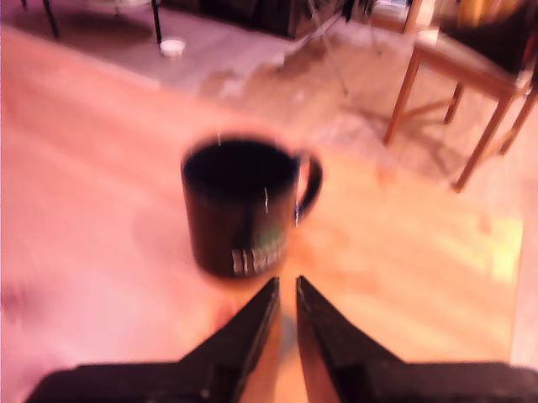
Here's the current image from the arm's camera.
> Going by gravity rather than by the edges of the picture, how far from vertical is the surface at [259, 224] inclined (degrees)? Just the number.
1
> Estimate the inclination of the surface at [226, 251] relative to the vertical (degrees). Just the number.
1
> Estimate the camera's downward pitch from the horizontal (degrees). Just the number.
44
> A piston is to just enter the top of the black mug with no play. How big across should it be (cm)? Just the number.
8
